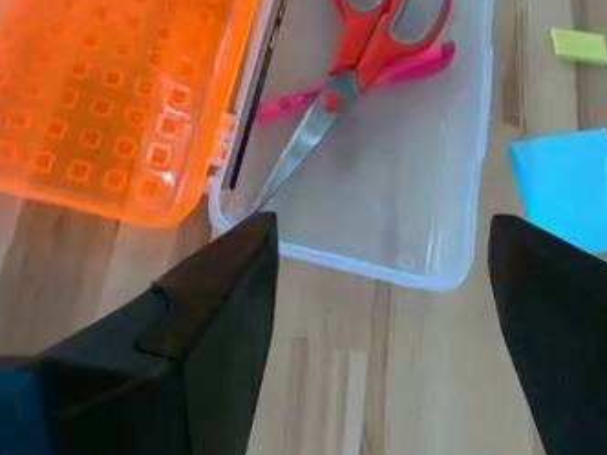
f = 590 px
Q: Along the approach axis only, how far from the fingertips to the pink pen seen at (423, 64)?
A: 25.1 cm.
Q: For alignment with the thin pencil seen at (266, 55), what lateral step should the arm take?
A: 5.0 cm to the left.
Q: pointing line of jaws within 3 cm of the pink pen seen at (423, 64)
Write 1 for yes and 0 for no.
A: 0
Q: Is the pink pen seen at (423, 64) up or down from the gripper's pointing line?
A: Down.
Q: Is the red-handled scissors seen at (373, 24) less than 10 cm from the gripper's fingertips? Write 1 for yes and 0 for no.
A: 0
